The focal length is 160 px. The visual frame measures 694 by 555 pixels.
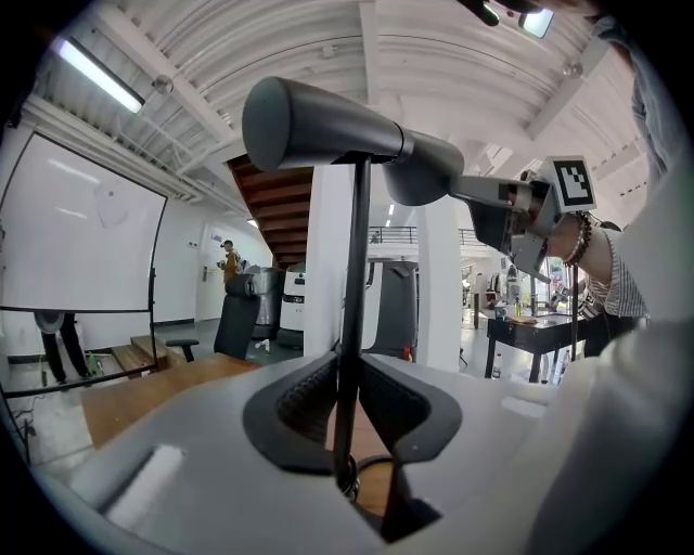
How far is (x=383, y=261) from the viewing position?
4.620 feet

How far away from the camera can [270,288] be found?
89.32 inches

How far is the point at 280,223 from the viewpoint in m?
2.662

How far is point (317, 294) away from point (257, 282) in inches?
58.90

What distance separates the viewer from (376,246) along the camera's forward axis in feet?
20.235

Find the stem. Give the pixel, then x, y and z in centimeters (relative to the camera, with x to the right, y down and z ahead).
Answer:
(352, 326), at (0.4, 3.2, 9.9)

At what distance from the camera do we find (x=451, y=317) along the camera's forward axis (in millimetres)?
857

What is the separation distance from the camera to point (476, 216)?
191 mm

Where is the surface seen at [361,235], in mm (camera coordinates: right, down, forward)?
(9, -25, 102)

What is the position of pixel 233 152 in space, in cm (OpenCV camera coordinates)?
(-138.9, -151.6, 148.9)

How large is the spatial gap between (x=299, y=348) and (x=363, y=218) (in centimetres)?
208.3

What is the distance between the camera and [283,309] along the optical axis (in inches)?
78.34

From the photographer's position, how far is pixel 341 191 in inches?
82.27

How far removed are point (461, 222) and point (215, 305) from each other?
9655mm

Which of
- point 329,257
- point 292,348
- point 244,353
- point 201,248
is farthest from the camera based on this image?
point 201,248

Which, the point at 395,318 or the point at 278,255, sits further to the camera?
the point at 278,255

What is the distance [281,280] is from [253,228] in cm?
278.4

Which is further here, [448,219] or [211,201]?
[211,201]
